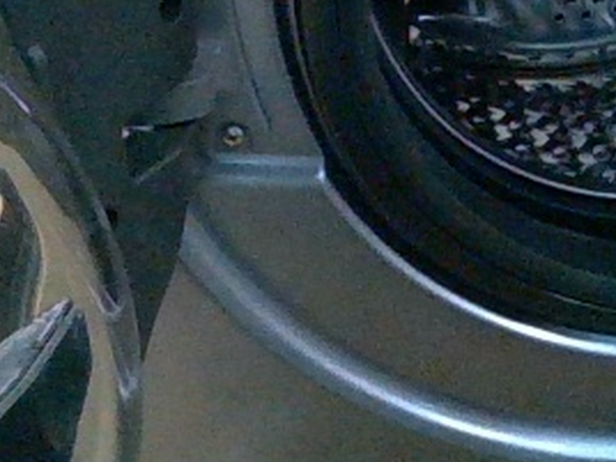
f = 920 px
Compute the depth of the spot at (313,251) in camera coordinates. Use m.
0.413 metres
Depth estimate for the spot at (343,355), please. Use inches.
17.6 inches
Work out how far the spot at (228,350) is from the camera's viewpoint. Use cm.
44.3 centimetres
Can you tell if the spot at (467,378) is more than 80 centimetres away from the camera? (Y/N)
N
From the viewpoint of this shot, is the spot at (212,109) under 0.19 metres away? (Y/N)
N
